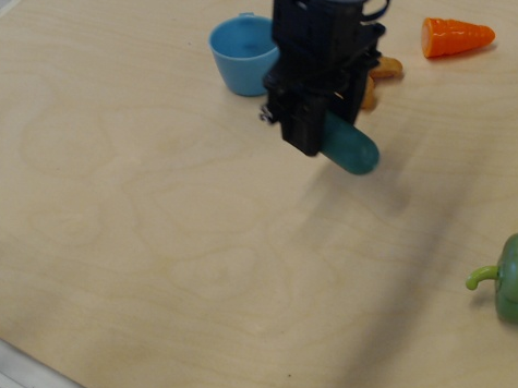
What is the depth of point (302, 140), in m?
0.417
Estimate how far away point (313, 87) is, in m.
0.396
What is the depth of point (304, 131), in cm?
39.8
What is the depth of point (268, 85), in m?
0.362
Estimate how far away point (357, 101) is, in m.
0.425
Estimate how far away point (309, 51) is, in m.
0.384
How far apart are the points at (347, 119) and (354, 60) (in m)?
0.041
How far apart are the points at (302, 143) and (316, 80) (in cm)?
4.2
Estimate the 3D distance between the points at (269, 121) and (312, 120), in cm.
2.7
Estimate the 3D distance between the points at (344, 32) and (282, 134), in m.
0.082
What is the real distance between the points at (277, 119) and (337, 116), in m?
0.069
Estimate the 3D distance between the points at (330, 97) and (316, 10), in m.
0.081
